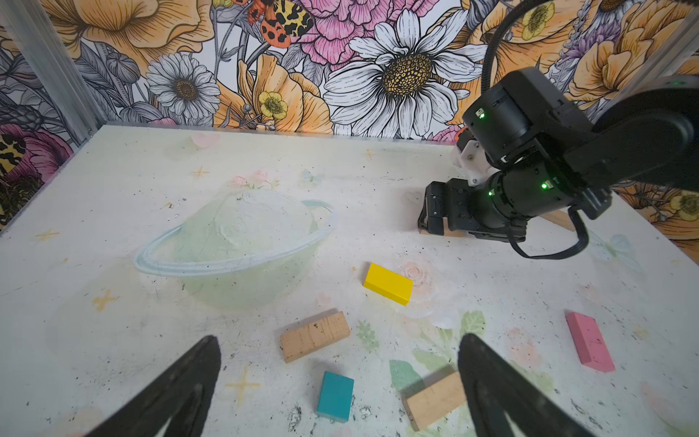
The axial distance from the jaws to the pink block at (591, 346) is one hundred thirty-eight millimetres.
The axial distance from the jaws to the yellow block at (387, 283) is one hundred eighty-nine millimetres.
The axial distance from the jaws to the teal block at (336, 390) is seventy-three millimetres.
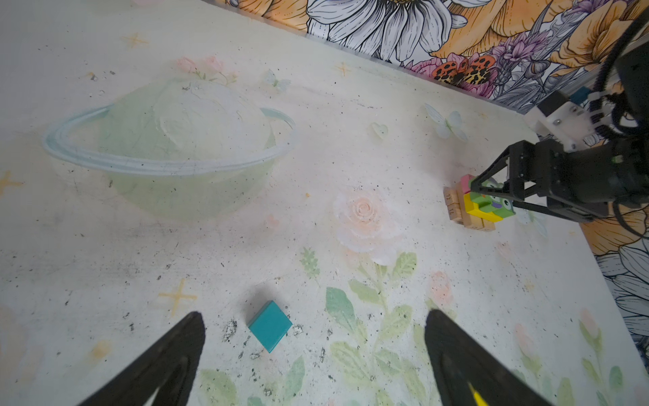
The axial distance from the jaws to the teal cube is eighty millimetres.
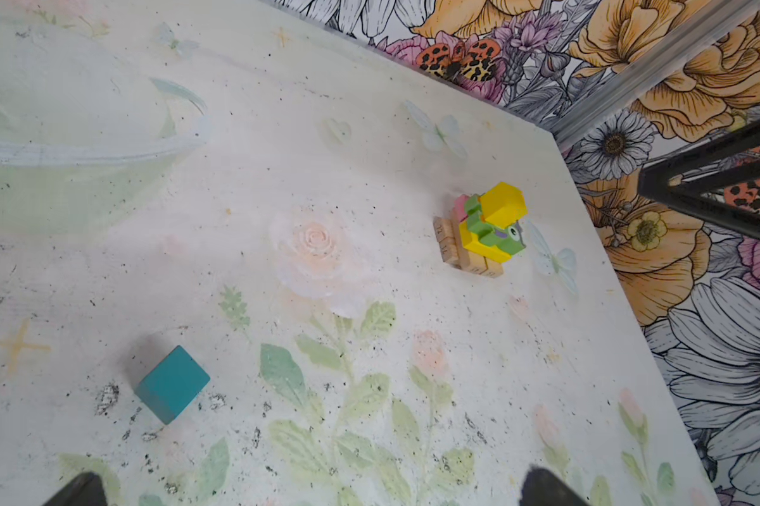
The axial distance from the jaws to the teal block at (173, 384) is one hundred forty millimetres.
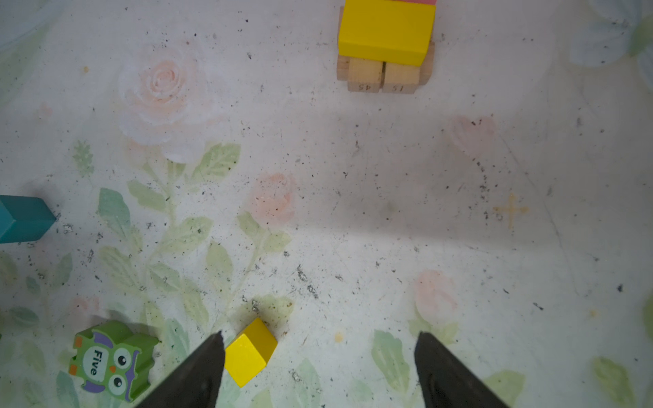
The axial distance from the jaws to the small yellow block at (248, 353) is fifty-four millimetres.
